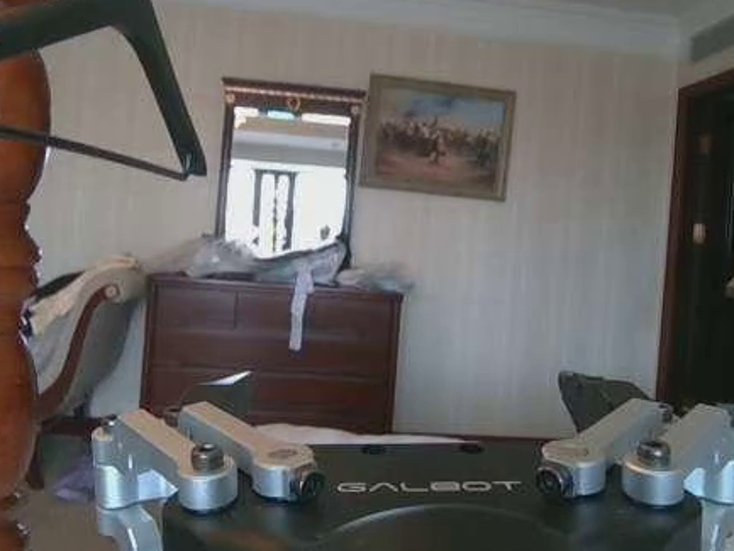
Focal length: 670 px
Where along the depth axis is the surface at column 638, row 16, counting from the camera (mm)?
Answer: 3726 mm
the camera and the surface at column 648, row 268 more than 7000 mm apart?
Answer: No
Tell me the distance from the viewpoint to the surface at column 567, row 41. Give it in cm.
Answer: 369.2 cm
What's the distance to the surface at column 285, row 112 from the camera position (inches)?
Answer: 138.2 in
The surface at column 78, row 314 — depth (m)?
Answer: 2.760 m
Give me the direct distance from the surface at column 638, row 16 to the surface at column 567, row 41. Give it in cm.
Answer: 46.0 cm
